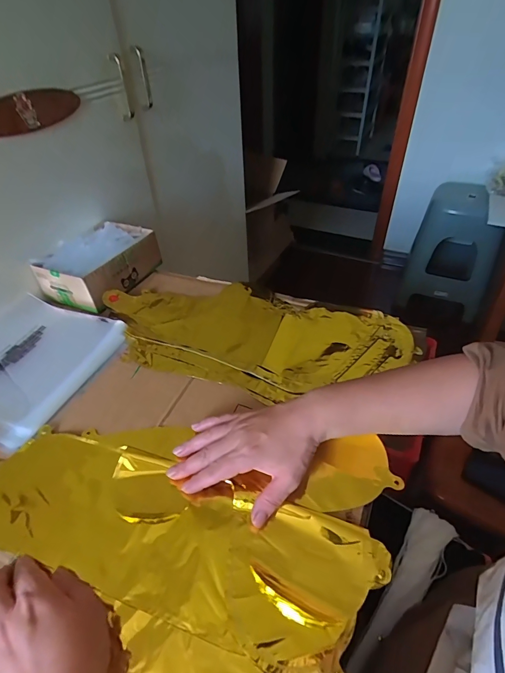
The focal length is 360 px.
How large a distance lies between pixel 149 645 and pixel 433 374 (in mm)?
356

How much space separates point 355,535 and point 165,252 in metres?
1.15

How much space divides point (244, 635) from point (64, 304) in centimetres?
56.7

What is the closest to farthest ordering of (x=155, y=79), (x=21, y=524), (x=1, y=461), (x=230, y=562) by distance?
(x=230, y=562) → (x=21, y=524) → (x=1, y=461) → (x=155, y=79)

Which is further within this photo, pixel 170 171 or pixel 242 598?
pixel 170 171

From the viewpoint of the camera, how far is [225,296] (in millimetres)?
640

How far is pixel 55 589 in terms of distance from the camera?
283mm

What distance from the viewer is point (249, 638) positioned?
0.29 meters

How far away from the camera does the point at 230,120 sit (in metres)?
1.02

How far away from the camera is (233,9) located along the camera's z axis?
819 mm

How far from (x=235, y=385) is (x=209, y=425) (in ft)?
0.25

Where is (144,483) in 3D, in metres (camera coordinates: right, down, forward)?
(-0.115, 0.157, 0.388)

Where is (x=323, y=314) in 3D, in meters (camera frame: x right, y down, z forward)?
(0.119, -0.037, 0.603)

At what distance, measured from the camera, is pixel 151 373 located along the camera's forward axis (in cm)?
50.7

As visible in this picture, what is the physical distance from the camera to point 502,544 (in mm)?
646

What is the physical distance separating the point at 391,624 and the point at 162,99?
1.21m

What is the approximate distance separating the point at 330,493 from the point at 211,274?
1.17 metres

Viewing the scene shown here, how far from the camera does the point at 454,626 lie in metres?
0.35

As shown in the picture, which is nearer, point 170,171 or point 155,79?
point 155,79

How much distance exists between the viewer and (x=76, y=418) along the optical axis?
1.498 feet

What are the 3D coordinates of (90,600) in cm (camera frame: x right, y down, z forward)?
(-13.2, 21.6, 29.6)

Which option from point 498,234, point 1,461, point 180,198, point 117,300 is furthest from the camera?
point 498,234

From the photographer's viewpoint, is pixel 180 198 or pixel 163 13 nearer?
pixel 163 13
